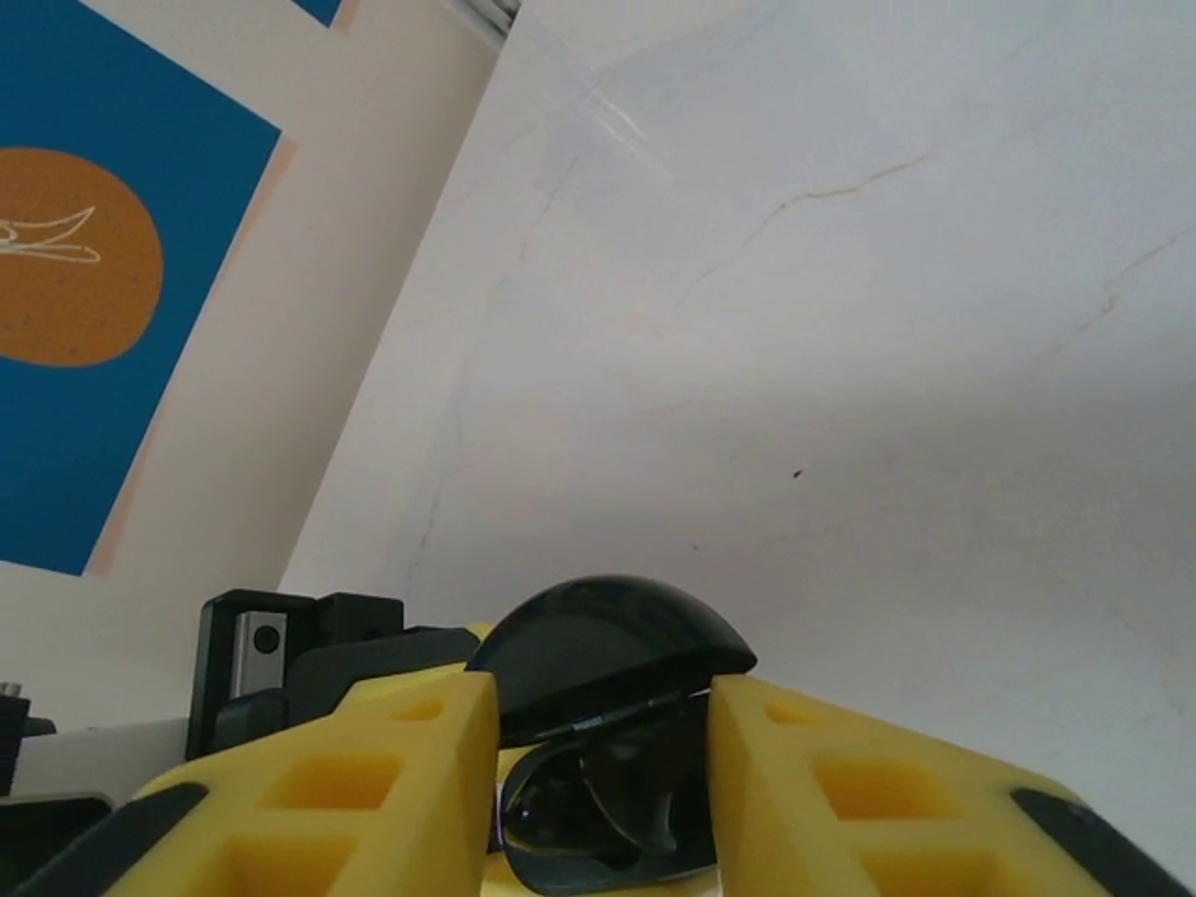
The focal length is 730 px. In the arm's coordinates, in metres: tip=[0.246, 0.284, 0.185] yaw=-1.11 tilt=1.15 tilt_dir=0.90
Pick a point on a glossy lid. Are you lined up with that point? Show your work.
Glossy lid: pixel (600, 649)
Going straight down, the gripper lands at: (604, 711)
Offset right in the picture ≈ 0.001 m
Offset up in the picture ≈ 0.007 m
Picture right, in the arm's axes = (cos(yaw), sin(yaw)) = (cos(-1.11), sin(-1.11)) = (0.445, -0.896)
Picture up, in the arm's axes = (-sin(yaw), cos(yaw)) = (0.896, 0.445)
Move = offset right × picture right + offset up × picture up = 0.001 × (0.445, -0.896) + 0.007 × (0.896, 0.445) = (0.007, 0.002) m
New position = tip + move = (0.246, 0.284) + (0.007, 0.002) = (0.253, 0.286) m
Length of the move = √(0.007² + 0.002²) = 0.007 m
Lined up (within 0.02 m)? 0.007 < 0.02, so yes
